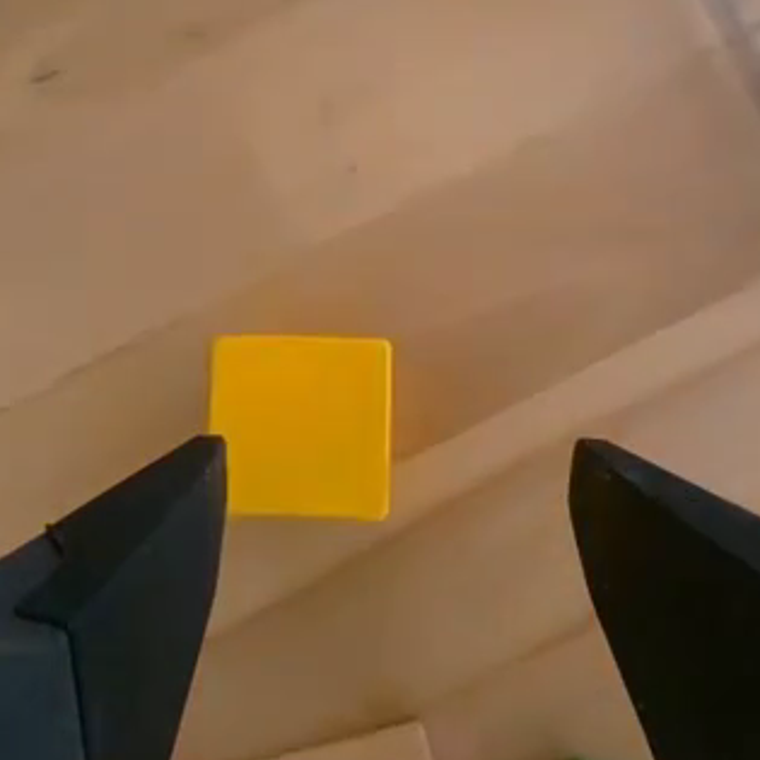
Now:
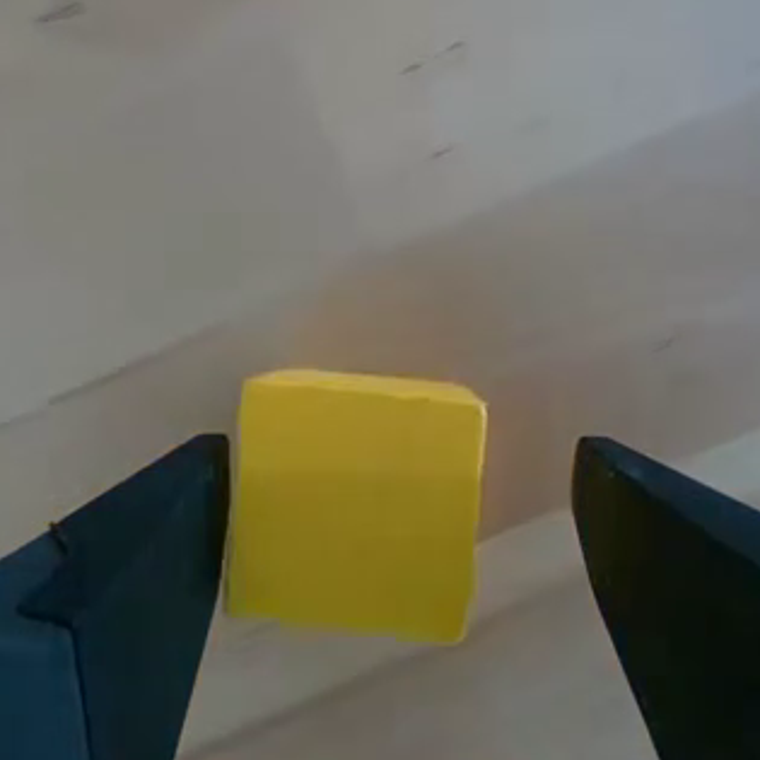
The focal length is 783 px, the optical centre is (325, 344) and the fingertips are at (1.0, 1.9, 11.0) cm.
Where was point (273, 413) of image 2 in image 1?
[238, 365]
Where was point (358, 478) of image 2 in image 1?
[302, 408]
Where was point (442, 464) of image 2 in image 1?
[363, 392]
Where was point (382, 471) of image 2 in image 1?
[319, 401]
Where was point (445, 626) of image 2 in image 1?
[370, 505]
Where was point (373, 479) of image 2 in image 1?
[313, 407]
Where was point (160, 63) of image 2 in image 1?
[127, 115]
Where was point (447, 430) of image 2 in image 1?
[364, 367]
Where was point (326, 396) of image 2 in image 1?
[276, 351]
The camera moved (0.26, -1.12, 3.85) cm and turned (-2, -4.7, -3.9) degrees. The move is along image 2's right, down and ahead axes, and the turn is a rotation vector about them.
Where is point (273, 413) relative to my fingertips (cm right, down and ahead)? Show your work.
In image 1: (238, 365)
Lens distortion: small
Corrected for the turn = (238, 365) rotated by (2, 4.7, 3.9) degrees = (302, 334)
Disparity in y = 334 - 413 = -79 px
Pixels from centre = 334 - 344 = -10 px
Depth = (focal length * move down - pixels from centre * move ahead) / disparity = (783 * (-1.12) - (-10) * 3.85) / (-79) = (-876.96 - (-38.5)) / (-79) = -838.46 / (-79) = 10.6 cm
Right of the camera = (x - centre x) * depth / focal length = (273 - 325) * 10.6 / 783 = -0.7 cm
Down from the camera = (y - centre y) * depth / focal length = (413 - 344) * 10.6 / 783 = 0.9 cm
From the fingertips = (right, down, depth) - fingertips = (-0.7, 0.9, 10.6) - (1.0, 1.9, 11.0) = (-1.7, -1.0, -0.4) cm
Between the fingers? maybe
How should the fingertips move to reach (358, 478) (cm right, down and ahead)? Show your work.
In image 1: (302, 408)
Lens distortion: small
Corrected for the turn = (302, 408) rotated by (2, 4.7, 3.9) degrees = (363, 381)
Disparity in y = 381 - 478 = -97 px
Pixels from centre = 381 - 344 = 37 px
Depth = (focal length * move down - pixels from centre * move ahead) / disparity = (783 * (-1.12) - 37 * 3.85) / (-97) = (-876.96 - 142.45) / (-97) = -1019.41 / (-97) = 10.5 cm
Right of the camera = (x - centre x) * depth / focal length = (358 - 325) * 10.5 / 783 = 0.4 cm
Down from the camera = (y - centre y) * depth / focal length = (478 - 344) * 10.5 / 783 = 1.8 cm
From the fingertips = (right, down, depth) - fingertips = (0.4, 1.8, 10.5) - (1.0, 1.9, 11.0) = (-0.6, -0.1, -0.5) cm
Between the fingers? yes
